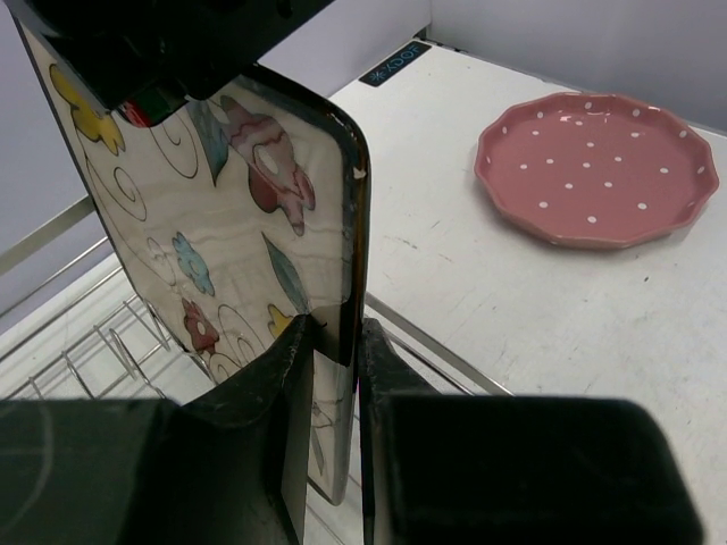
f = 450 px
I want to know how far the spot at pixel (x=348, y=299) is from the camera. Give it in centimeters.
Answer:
12 cm
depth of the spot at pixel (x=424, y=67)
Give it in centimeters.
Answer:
56 cm
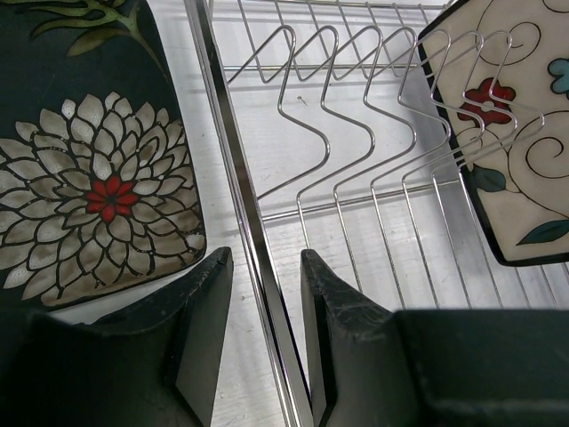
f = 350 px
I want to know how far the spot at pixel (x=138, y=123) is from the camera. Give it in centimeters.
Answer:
23 cm
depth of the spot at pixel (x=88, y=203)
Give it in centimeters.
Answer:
21 cm
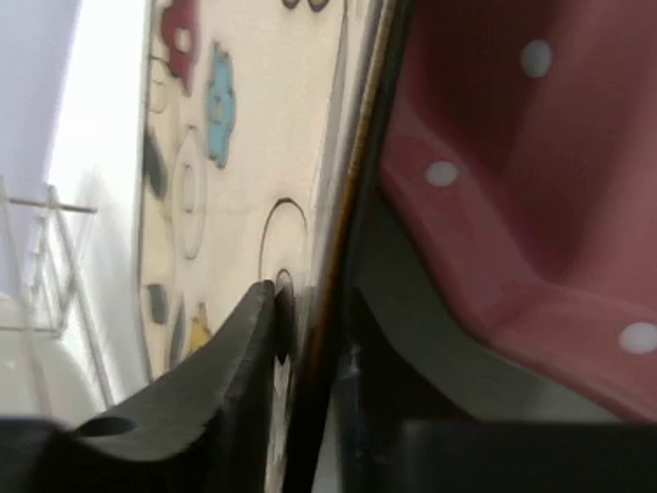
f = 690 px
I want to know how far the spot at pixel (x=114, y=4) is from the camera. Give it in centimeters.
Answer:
35 cm
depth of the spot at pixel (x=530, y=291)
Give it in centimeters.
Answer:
12 cm
